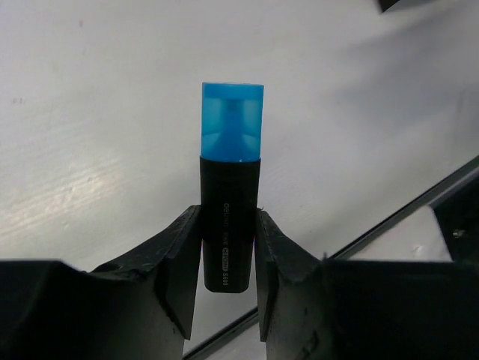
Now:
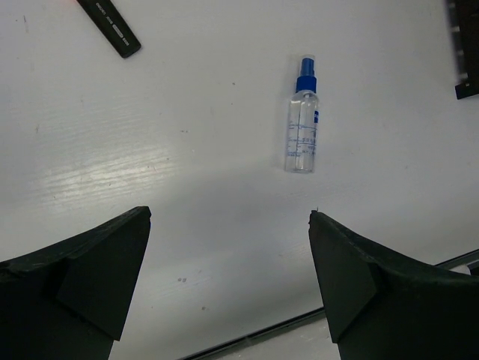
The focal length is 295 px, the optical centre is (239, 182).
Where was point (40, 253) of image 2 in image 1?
on the gripper
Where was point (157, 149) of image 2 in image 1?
out of view
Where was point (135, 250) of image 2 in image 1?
on the gripper
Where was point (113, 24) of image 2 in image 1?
out of view
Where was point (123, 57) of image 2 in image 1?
out of view
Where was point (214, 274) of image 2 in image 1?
hidden
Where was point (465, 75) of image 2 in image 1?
out of view
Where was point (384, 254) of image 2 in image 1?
on the gripper
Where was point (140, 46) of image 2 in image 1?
out of view
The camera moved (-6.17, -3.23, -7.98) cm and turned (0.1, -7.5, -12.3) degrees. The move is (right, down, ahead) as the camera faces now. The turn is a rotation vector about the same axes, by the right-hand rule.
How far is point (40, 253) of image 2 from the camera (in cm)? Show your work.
In image 1: it moves with the camera, so can't triangulate
Depth ≈ 8.6 cm
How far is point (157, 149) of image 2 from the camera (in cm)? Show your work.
In image 1: out of view, so can't triangulate
Depth ≈ 31.0 cm
